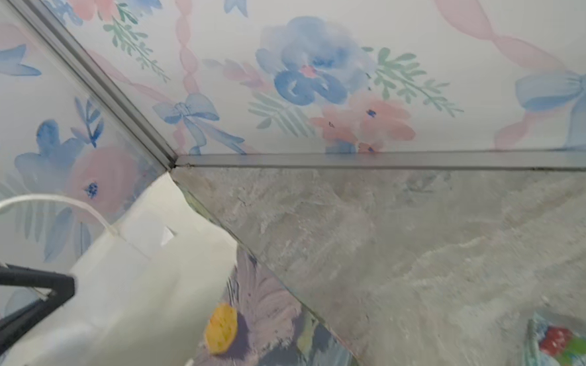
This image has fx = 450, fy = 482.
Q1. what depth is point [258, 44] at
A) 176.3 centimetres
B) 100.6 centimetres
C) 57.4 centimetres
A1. C)

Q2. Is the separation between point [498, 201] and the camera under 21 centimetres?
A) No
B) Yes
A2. A)

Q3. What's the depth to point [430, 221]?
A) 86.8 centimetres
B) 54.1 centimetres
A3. B)

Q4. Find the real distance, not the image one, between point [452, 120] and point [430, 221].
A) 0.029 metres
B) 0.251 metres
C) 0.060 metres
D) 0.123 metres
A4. D)

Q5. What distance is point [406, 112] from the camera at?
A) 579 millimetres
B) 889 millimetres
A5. A)

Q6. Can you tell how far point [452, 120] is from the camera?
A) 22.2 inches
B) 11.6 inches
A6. A)

